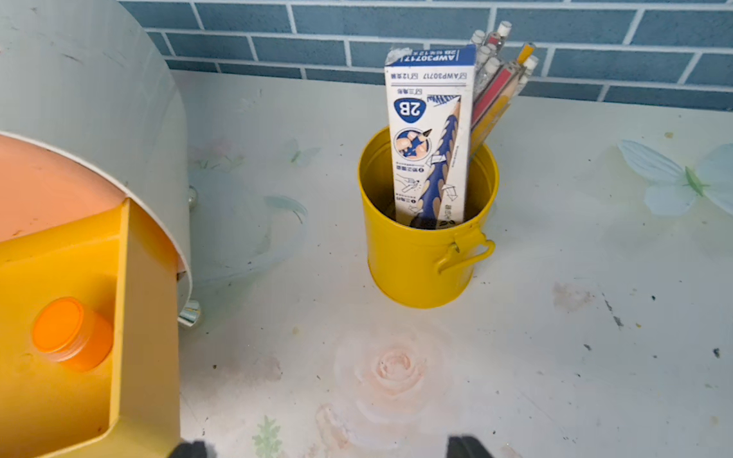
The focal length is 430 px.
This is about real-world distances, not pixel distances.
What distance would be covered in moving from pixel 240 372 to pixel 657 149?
1.437 ft

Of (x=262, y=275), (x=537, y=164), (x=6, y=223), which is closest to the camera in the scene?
(x=6, y=223)

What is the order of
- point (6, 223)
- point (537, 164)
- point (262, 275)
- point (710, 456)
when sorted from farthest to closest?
1. point (537, 164)
2. point (262, 275)
3. point (710, 456)
4. point (6, 223)

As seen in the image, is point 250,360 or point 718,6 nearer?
point 250,360

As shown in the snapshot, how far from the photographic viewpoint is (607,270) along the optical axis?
1.292 feet

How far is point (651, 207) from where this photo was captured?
425 mm

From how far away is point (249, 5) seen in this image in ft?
1.62

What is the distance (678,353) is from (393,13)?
0.39m

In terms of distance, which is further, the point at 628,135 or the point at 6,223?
the point at 628,135

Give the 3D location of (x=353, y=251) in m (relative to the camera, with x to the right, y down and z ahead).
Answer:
(-0.015, 0.019, 0.413)

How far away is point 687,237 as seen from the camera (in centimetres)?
40.8

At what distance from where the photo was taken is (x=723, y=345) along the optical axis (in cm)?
36.0

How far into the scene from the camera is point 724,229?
0.41 meters

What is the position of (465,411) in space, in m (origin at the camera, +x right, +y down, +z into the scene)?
(0.070, 0.126, 0.340)

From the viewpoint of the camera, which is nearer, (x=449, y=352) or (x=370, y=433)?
(x=370, y=433)

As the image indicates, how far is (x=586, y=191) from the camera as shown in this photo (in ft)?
1.43

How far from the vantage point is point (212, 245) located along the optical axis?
424mm

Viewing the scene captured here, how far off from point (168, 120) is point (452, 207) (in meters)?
0.22

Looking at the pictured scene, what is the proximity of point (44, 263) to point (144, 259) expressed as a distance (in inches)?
5.07

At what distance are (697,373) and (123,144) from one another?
0.42 metres

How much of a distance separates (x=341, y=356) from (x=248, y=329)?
0.09 m

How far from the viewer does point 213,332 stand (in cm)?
37.8

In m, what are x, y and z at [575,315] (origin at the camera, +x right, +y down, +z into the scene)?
(0.163, 0.063, 0.374)
